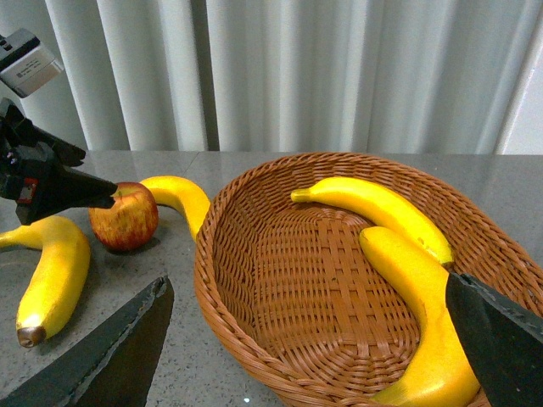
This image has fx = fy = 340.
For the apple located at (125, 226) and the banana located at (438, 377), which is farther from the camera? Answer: the apple
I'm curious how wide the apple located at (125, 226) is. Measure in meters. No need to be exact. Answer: 0.07 meters
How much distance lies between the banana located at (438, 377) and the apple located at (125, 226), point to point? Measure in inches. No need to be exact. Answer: 12 inches
